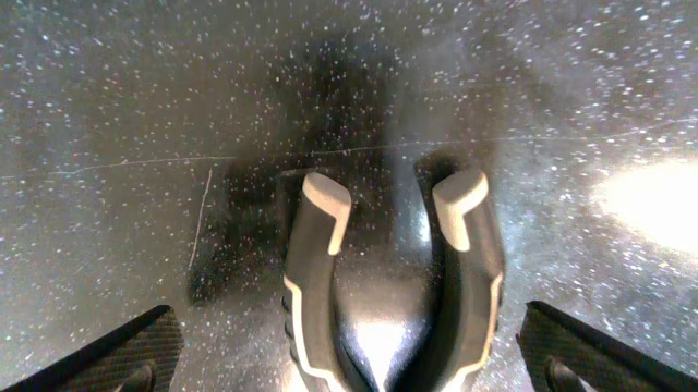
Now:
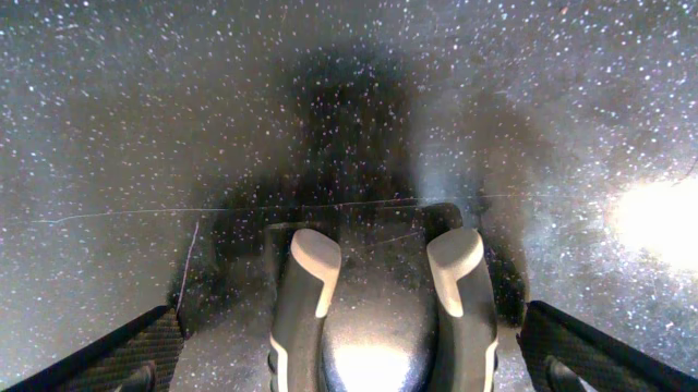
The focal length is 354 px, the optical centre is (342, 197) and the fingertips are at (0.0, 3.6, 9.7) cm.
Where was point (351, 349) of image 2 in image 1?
[360, 295]
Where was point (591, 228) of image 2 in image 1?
[590, 170]
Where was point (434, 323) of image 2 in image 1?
[440, 267]
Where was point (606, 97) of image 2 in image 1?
[604, 38]
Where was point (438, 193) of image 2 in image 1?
[443, 137]
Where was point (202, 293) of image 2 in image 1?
[216, 242]
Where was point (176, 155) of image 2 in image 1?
[188, 103]
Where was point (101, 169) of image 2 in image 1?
[116, 119]
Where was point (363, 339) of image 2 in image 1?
[372, 284]
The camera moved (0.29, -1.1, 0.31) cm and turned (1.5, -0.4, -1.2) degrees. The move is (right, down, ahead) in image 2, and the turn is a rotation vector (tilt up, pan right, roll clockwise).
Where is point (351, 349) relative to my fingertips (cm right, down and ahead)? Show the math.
In image 1: (360, 295)
Lens distortion: small
Without the rotation = (360, 295) rotated by (-1.5, 0.4, 1.2) degrees = (360, 305)
Disparity in y = 305 - 349 = -44 px
Pixels from centre = 305 - 197 = 108 px
Depth = (focal length * move down - pixels from centre * move ahead) / disparity = (354 * (-1.1) - 108 * 0.31) / (-44) = (-389.4 - 33.48) / (-44) = -422.88 / (-44) = 9.6 cm
Right of the camera = (x - centre x) * depth / focal length = (351 - 342) * 9.6 / 354 = 0.2 cm
Down from the camera = (y - centre y) * depth / focal length = (349 - 197) * 9.6 / 354 = 4.1 cm
From the fingertips = (right, down, depth) - fingertips = (0.2, 4.1, 9.6) - (0.0, 3.6, 9.7) = (0.2, 0.5, -0.1) cm
Between the fingers? yes
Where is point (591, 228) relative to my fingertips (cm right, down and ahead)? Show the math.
In image 1: (590, 170)
Lens distortion: small
Without the rotation = (590, 170) rotated by (-1.5, 0.4, 1.2) degrees = (594, 184)
Disparity in y = 184 - 228 = -44 px
Pixels from centre = 184 - 197 = -13 px
Depth = (focal length * move down - pixels from centre * move ahead) / disparity = (354 * (-1.1) - (-13) * 0.31) / (-44) = (-389.4 - (-4.03)) / (-44) = -385.37 / (-44) = 8.8 cm
Right of the camera = (x - centre x) * depth / focal length = (591 - 342) * 8.8 / 354 = 6.2 cm
Down from the camera = (y - centre y) * depth / focal length = (228 - 197) * 8.8 / 354 = 0.8 cm
From the fingertips = (right, down, depth) - fingertips = (6.2, 0.8, 8.8) - (0.0, 3.6, 9.7) = (6.2, -2.8, -0.9) cm
Between the fingers? no
